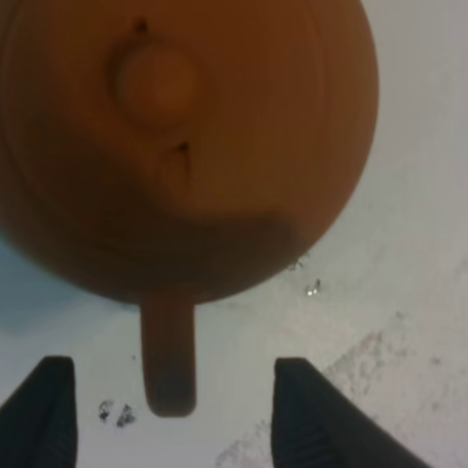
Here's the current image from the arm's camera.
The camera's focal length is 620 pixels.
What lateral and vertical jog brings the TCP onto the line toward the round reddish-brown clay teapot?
The move is 0.003 m to the left and 0.050 m up.
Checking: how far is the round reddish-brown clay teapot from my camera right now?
Around 0.103 m.
